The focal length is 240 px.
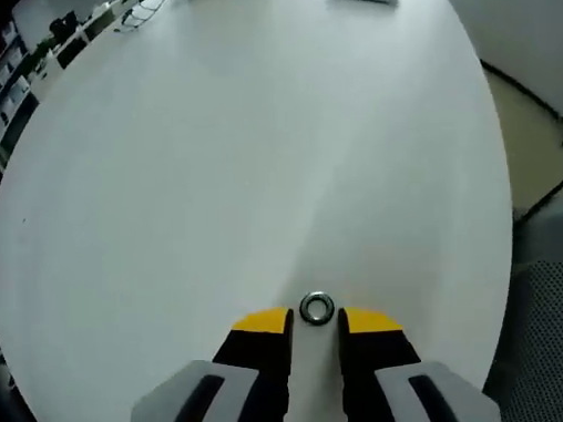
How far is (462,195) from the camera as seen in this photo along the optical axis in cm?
13.4

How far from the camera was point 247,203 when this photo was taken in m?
0.155

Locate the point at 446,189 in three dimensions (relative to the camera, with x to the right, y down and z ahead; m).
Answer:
(0.117, -0.015, 0.138)

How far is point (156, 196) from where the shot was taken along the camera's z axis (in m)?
0.168

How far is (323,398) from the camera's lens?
10.6 cm

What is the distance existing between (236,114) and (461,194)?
0.190 m

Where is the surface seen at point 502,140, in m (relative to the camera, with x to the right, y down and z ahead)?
(0.211, -0.069, 0.144)

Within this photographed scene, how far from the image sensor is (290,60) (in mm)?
206

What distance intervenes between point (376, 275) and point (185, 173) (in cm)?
15.3

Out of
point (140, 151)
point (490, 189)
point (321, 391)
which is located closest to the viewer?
point (321, 391)

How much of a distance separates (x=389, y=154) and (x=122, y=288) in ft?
0.747

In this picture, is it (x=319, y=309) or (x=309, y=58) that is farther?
(x=309, y=58)

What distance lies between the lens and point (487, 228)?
12.2 cm

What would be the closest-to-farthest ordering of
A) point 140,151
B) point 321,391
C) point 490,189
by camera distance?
point 321,391, point 490,189, point 140,151

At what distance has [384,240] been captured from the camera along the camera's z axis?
0.134 metres

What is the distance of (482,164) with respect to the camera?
0.139 m

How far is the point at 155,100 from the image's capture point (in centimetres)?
21.5

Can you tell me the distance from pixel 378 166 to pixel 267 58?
16.8 cm

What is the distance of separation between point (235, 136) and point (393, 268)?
14.8cm

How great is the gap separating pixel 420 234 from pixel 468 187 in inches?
2.39

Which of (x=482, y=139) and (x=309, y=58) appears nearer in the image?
(x=482, y=139)

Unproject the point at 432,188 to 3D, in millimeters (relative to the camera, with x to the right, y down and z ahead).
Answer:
(105, -15, 140)
